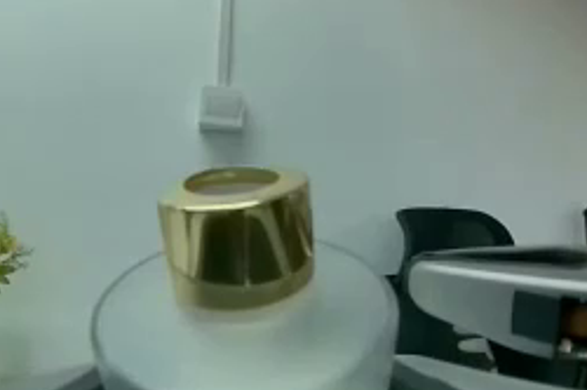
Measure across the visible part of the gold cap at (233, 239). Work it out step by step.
Actual size ≈ 2.8 cm
Endpoints: (163, 239), (313, 239)
Size in pixels = 313 - 163 = 150 px
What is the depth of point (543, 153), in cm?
93.1
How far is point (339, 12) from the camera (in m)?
0.821
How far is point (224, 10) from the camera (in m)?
0.751
